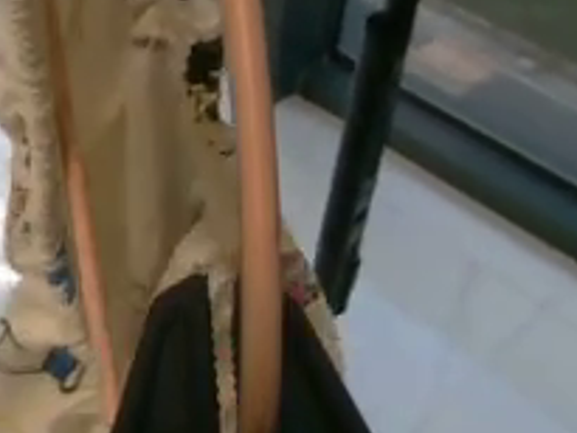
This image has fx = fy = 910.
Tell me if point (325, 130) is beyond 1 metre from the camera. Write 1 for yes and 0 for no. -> 1
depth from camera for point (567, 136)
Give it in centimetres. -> 149.1 centimetres
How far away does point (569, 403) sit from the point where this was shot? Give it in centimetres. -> 131.5 centimetres
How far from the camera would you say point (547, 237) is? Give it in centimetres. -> 150.5 centimetres
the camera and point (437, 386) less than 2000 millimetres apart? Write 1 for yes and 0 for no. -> 1
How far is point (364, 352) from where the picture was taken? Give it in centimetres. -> 134.8 centimetres
